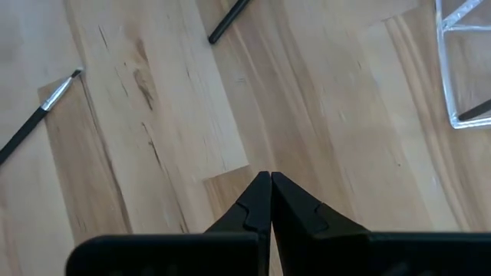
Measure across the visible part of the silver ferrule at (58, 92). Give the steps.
Physical size ≈ 3.0 cm
Endpoints: (44, 109), (72, 78)
Size in pixels = sqrt((72 - 44)^2 + (109 - 78)^2) = 42 px
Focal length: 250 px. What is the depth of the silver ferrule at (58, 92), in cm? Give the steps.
Distance from the camera = focal length * physical size / size in pixels = 250 * 3.0 / 42 = 17.9 cm
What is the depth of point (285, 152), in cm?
15.1
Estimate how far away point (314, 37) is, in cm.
15.4
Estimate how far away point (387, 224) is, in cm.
14.0
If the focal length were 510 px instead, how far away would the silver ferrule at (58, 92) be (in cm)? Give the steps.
Distance from the camera = focal length * physical size / size in pixels = 510 * 3.0 / 42 = 36.4 cm
